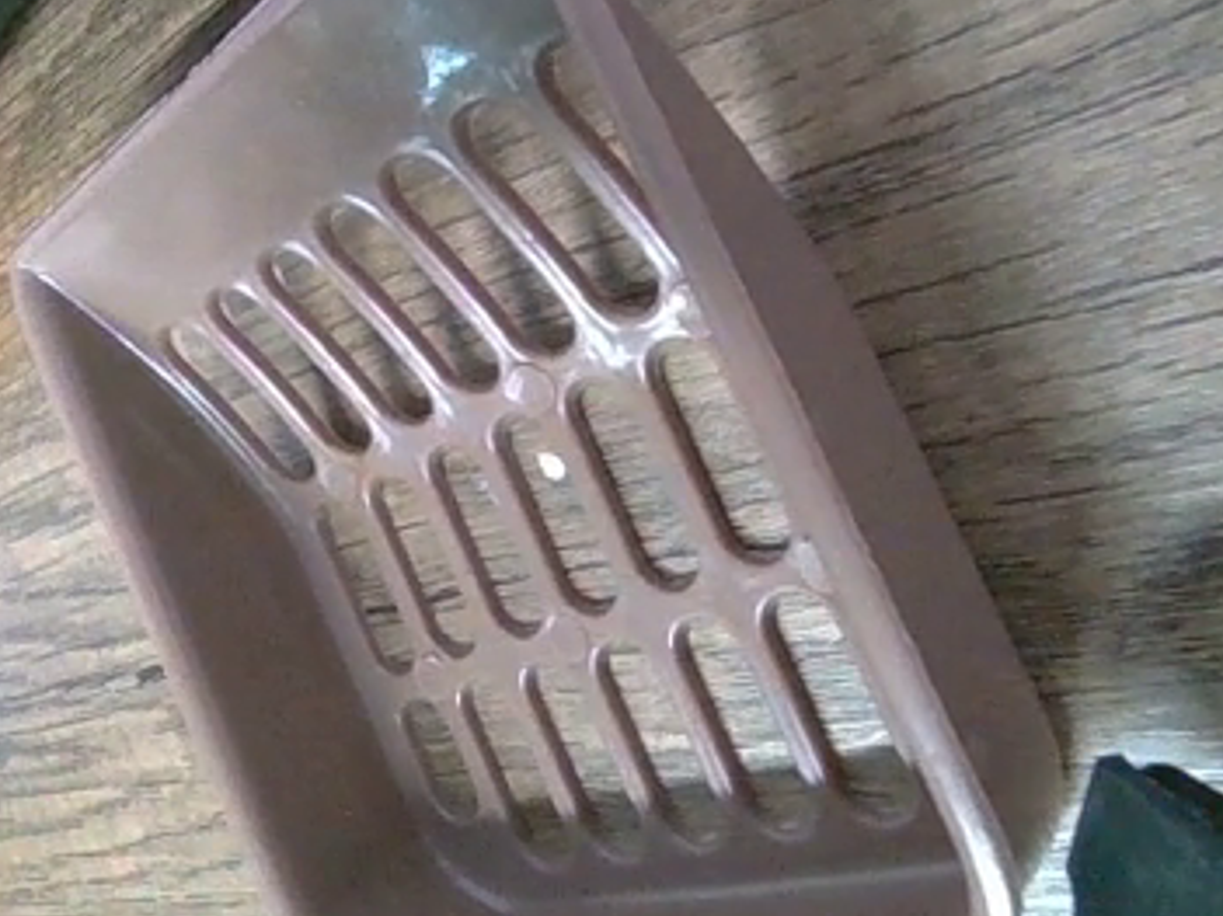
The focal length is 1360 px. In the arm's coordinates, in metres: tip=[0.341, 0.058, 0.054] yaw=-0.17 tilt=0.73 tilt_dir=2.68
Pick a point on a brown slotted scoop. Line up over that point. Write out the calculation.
Brown slotted scoop: at (608, 694)
Going straight down, the gripper lands at: (763, 649)
Error right in the image ≈ -0.017 m
Error up in the image ≈ -0.011 m
Image right, in the arm's axes = (cos(yaw), sin(yaw)) = (cos(-0.17), sin(-0.17)) = (0.986, -0.169)
Image up, in the arm's axes = (-sin(yaw), cos(yaw)) = (0.169, 0.986)
Move = error right × image right + error up × image up = -0.017 × (0.986, -0.169) + (-0.011) × (0.169, 0.986) = (-0.019, -0.008) m
Goal = tip + move = (0.341, 0.058) + (-0.019, -0.008) = (0.322, 0.050) m
Distance to move = √((-0.019)² + (-0.008)²) = 0.021 m
Lined up to begin with (within 0.02 m)? 0.021 ≥ 0.02, so no
